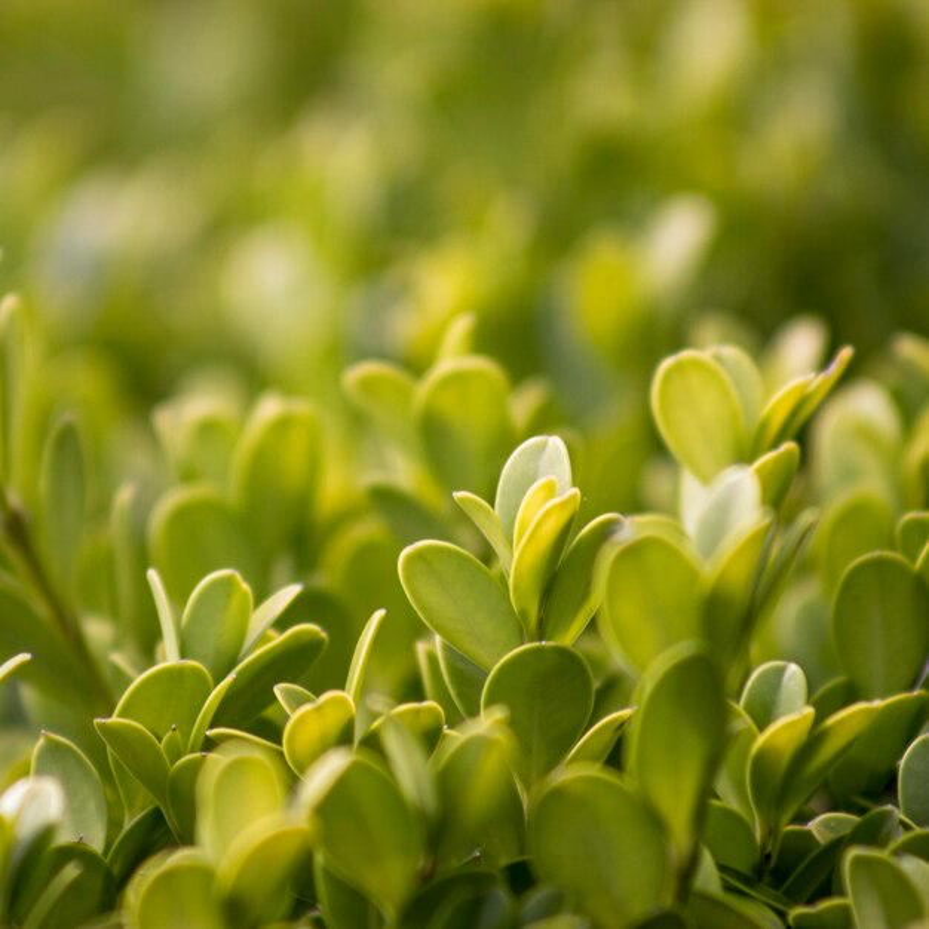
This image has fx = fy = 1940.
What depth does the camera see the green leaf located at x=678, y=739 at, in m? 0.185 m
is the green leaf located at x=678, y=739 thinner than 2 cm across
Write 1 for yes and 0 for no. 1
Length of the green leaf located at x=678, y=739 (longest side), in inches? 0.8 in
